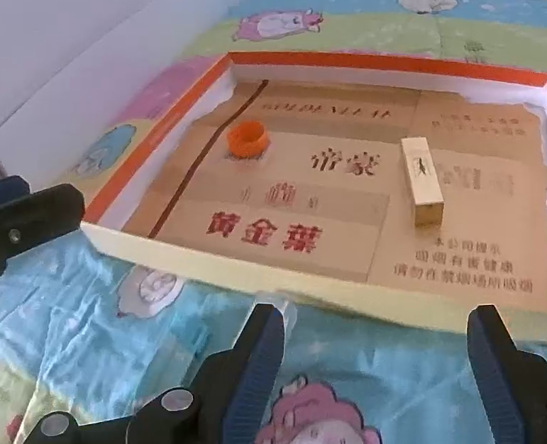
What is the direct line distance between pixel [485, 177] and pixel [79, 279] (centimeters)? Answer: Approx. 28.4 cm
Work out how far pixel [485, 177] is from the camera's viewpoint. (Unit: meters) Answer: Approx. 0.262 m
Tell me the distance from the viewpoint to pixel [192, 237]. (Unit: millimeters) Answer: Approx. 286 mm
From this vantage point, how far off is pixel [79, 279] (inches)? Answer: Approx. 11.1 in
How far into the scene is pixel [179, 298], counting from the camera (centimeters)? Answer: Approx. 25.5 cm
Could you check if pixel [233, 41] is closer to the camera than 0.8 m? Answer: Yes
